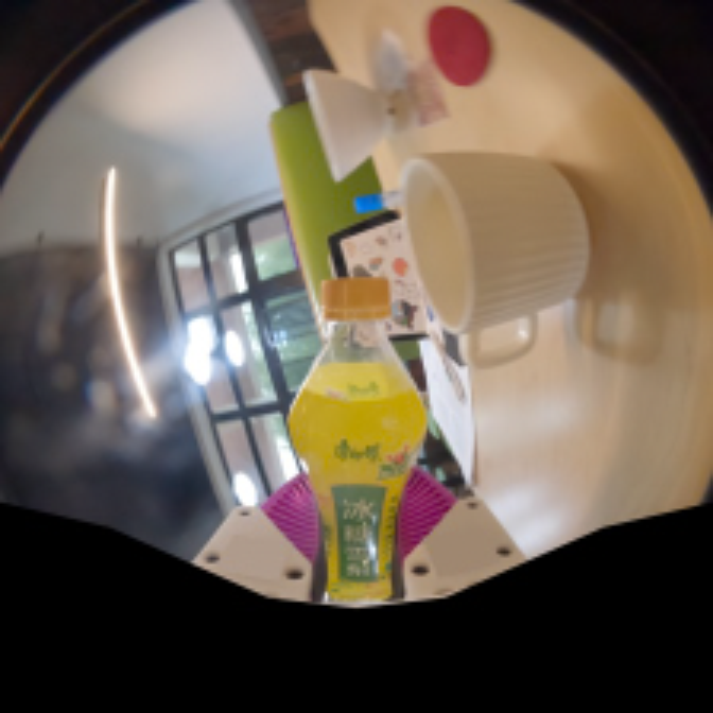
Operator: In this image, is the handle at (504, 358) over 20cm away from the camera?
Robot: No
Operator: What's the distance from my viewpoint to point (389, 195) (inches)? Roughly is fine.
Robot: 14in
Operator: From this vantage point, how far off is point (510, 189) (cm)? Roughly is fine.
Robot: 9cm
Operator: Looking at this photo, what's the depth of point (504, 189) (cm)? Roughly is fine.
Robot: 9cm
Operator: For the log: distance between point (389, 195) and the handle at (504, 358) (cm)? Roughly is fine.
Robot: 32cm
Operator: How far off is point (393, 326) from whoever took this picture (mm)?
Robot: 534mm
